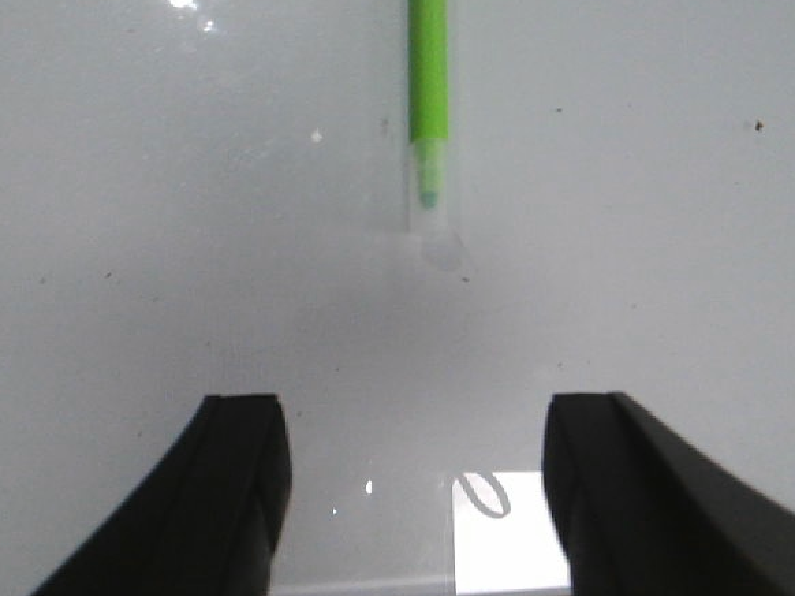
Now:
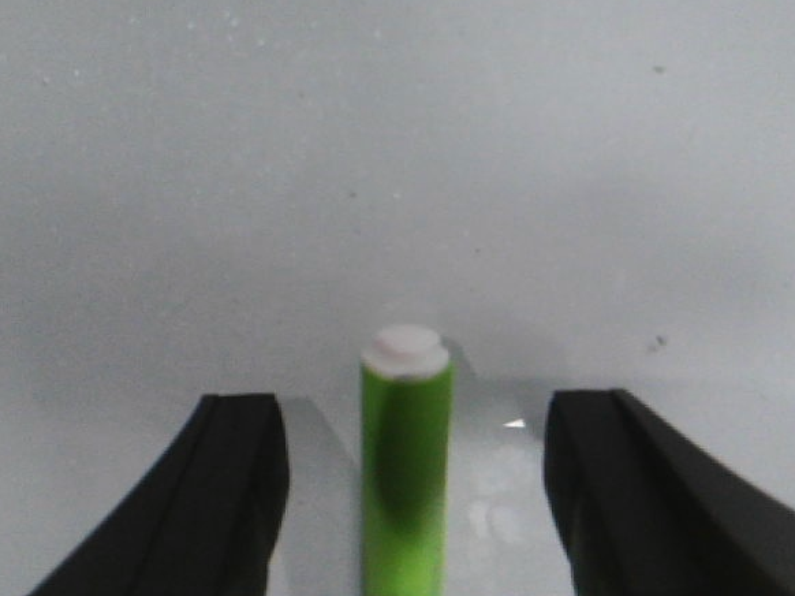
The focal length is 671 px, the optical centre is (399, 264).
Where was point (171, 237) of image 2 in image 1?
out of view
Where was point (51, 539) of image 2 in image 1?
[253, 45]
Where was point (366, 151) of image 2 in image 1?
out of view
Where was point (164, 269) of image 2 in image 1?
out of view
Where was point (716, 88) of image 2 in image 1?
out of view
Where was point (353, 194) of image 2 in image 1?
out of view
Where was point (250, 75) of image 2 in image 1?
out of view
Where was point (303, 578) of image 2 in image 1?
[374, 62]
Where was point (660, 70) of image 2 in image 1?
out of view
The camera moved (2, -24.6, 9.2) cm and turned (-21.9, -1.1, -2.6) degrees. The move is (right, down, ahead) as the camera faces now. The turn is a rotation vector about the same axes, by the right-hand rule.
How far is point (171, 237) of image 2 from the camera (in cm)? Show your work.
Match in image 1: out of view, so can't triangulate
Depth by eye ≈ 12.1 cm
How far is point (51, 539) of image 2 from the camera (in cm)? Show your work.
Match in image 1: (253, 45)
Lens distortion: small
With the camera's turn undone = (253, 45) rotated by (21.9, 1.1, 2.6) degrees = (252, -305)
Shift in y = -305 − 539 = -844 px
Pixels from centre = -305 − 264 = -569 px
Depth = (focal length × move down − pixels from centre × move ahead) ÷ shift = (671 × (-24.6) − (-569) × 9.2) ÷ (-844) = (-16506.6 − (-5234.8)) ÷ (-844) = -11271.8 ÷ (-844) = 13.4 cm
